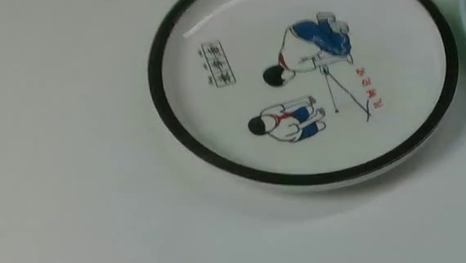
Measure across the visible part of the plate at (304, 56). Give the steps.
Actual size ≈ 18.8 cm
Edges: (150, 56), (456, 84)
Size in pixels = sqrt((456 - 150)^2 + (84 - 56)^2) = 307 px
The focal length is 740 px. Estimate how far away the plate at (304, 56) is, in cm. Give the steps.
Depth = focal length * actual size / size in pixels = 740 * 18.8 / 307 = 45.3 cm
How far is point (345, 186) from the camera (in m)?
0.43
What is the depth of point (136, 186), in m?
0.43
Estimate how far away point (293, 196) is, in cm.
42.9
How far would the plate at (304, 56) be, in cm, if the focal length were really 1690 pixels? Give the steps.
Depth = focal length * actual size / size in pixels = 1690 * 18.8 / 307 = 103.5 cm
